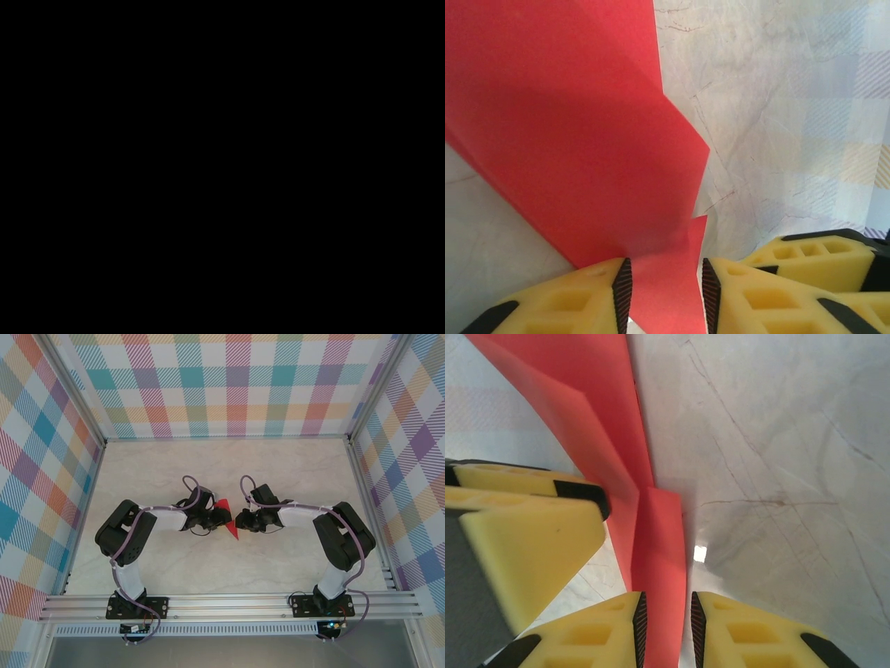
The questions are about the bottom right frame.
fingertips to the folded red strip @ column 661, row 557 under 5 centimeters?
Yes.
